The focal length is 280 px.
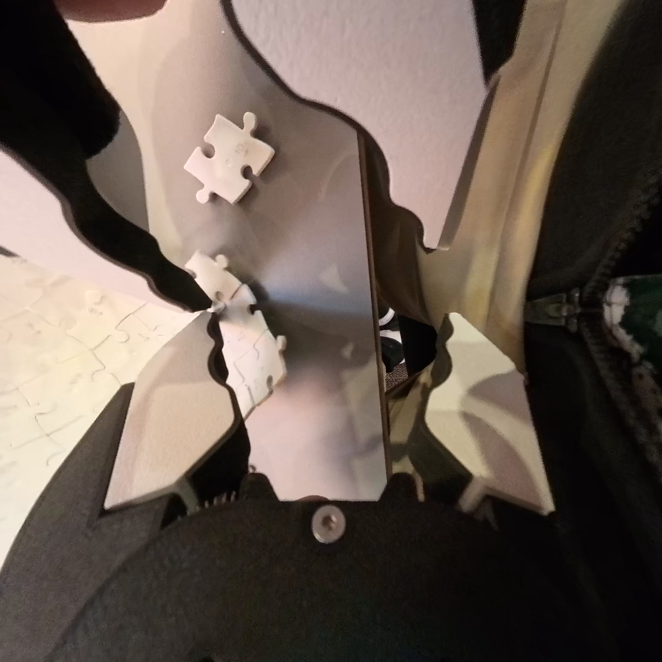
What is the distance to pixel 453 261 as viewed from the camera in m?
0.150

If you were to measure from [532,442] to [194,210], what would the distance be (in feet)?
0.495

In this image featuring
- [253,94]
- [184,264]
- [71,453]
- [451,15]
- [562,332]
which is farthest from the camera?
[184,264]

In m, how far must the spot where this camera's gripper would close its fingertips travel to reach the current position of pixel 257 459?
0.096

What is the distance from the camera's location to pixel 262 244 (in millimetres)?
125

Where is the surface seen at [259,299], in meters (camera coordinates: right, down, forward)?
(-0.034, -0.015, 0.133)

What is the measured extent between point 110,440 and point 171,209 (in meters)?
0.106

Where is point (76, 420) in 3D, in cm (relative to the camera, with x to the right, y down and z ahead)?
(-11.4, 4.0, 12.5)

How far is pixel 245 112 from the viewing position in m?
0.112

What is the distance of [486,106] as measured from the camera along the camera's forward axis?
1.91 inches

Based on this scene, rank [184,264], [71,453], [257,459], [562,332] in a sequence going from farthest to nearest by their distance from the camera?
[257,459]
[184,264]
[562,332]
[71,453]

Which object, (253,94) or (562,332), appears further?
(253,94)

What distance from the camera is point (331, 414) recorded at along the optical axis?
14.2 cm

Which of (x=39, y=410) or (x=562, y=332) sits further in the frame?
(x=39, y=410)

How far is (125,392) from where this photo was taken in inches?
3.14

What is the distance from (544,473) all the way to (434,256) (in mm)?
120

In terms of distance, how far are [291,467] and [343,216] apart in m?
0.134

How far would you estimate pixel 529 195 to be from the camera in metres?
0.111

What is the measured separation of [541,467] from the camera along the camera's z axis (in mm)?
62

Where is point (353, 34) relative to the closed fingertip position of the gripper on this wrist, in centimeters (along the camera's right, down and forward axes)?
(0.3, -2.9, -10.6)

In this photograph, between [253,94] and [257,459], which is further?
[257,459]

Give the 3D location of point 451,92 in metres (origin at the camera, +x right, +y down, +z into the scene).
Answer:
(0.019, -0.038, 0.045)

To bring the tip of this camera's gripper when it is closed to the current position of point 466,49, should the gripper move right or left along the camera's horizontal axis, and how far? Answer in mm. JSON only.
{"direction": "right", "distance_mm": 19}

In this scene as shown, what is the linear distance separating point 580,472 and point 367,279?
3.51 inches

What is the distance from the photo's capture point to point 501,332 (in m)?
0.128

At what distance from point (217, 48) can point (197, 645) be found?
6.67 inches

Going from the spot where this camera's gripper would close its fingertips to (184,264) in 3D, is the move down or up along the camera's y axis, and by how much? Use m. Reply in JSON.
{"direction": "up", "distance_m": 0.022}
